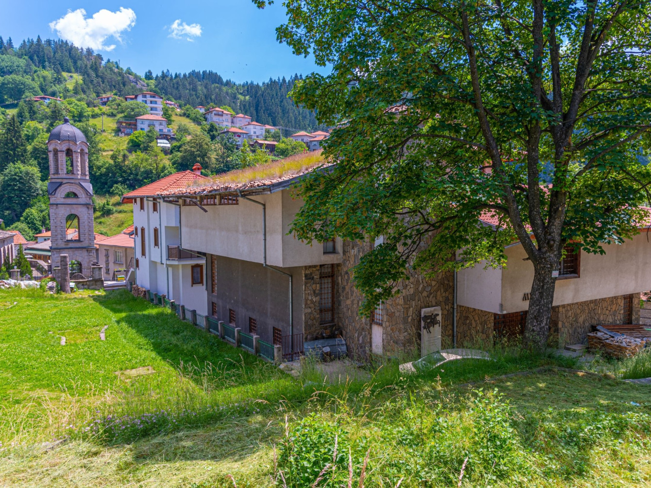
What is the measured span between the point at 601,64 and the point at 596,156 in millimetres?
2368

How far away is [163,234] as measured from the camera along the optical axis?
2421 cm

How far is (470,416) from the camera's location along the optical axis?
15.1ft

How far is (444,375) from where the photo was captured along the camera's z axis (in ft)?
23.1

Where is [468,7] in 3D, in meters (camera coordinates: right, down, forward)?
(2.35, -3.89, 6.96)

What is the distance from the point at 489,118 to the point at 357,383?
580cm

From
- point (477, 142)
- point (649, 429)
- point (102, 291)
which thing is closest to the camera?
point (649, 429)

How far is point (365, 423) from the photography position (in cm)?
505

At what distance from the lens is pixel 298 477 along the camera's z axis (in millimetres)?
3491

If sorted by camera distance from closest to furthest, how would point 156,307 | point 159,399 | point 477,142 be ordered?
1. point 159,399
2. point 477,142
3. point 156,307

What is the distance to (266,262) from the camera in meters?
14.0

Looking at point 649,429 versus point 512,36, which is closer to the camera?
point 649,429

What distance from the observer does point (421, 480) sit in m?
3.60

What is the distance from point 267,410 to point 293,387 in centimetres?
80

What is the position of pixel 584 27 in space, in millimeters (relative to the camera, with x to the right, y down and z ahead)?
(4761, -3970, 7741)

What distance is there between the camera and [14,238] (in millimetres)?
56454

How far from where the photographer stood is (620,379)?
7.28m

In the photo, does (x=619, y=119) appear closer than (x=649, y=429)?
No

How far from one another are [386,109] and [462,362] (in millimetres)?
5127

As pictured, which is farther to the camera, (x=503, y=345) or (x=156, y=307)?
(x=156, y=307)

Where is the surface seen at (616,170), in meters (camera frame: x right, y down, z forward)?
(5.27, -1.32, 7.63)

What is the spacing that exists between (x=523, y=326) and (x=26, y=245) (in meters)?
64.4

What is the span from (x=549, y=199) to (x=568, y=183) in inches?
82.2
